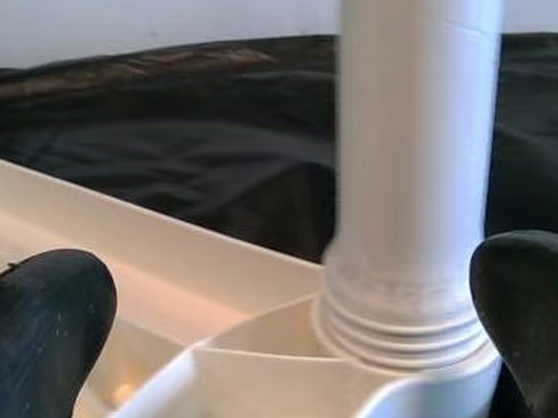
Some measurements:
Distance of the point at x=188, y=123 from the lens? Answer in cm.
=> 40.5 centimeters
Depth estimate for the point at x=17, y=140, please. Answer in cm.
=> 41.0 centimeters
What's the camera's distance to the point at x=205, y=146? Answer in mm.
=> 376 millimeters
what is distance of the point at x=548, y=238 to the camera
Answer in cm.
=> 9.1 centimeters
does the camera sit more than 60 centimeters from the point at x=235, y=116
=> nope
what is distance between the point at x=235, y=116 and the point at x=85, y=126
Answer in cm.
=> 10.5 centimeters
